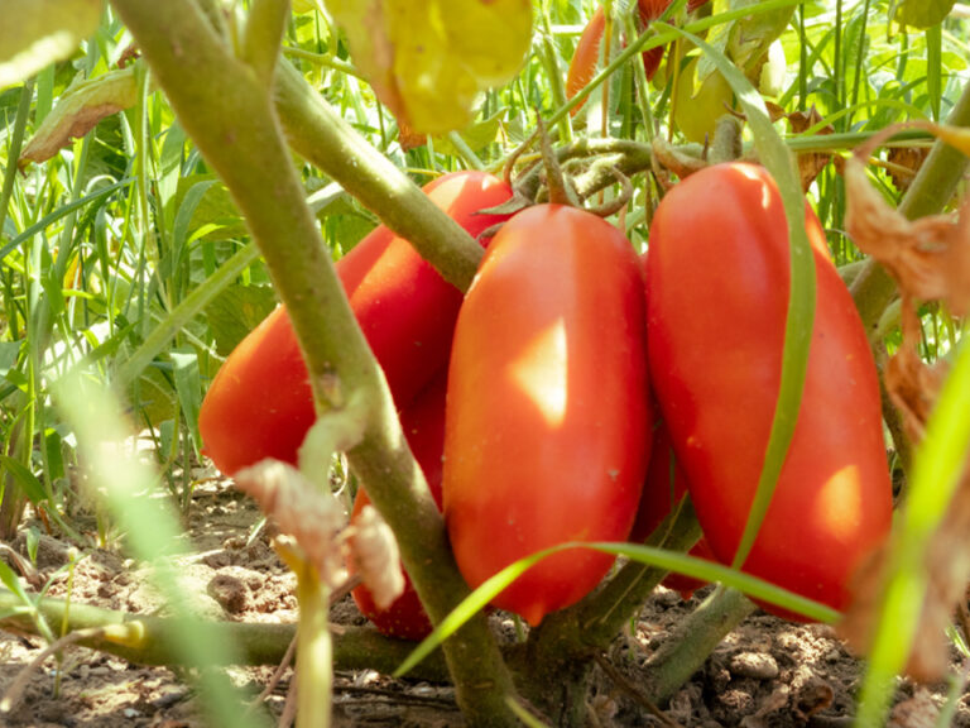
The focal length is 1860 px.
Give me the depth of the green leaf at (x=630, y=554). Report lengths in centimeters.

34.2 cm

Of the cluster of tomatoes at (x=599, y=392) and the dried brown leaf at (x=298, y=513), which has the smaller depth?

The dried brown leaf

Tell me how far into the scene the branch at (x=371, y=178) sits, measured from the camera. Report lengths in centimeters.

45.6 cm

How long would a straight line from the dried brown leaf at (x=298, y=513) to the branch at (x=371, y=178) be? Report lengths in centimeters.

16.5 cm

